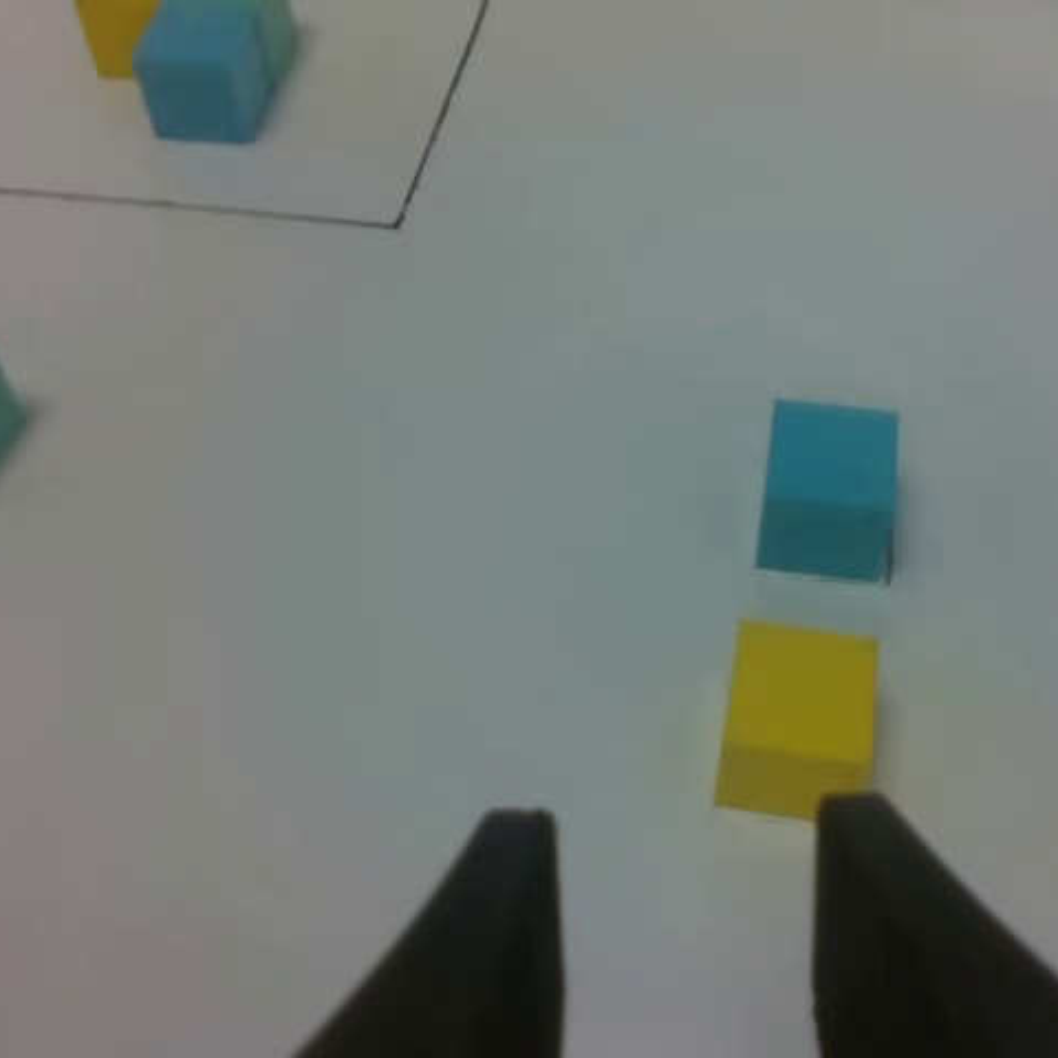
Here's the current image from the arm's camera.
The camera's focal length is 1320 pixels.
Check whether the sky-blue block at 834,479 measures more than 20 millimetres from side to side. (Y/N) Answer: Y
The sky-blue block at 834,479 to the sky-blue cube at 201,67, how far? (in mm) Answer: 329 millimetres
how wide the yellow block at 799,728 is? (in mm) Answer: 40 millimetres
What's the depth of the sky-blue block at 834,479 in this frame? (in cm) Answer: 41.4 centimetres
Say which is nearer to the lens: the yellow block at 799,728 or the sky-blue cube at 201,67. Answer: The yellow block
